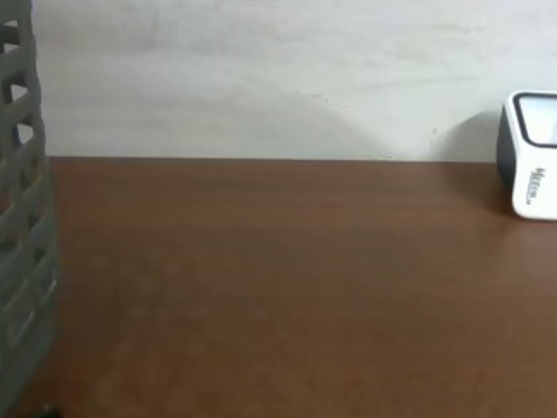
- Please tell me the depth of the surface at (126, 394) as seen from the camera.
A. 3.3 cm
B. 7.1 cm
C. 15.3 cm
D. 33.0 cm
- D
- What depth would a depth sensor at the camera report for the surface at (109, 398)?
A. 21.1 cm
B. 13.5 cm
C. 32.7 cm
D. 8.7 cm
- C
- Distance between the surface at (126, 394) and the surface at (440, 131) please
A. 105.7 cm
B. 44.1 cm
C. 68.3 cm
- B
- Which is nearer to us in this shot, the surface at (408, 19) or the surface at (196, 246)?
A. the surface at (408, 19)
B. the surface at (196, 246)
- B
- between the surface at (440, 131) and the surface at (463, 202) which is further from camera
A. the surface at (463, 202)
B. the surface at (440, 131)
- B
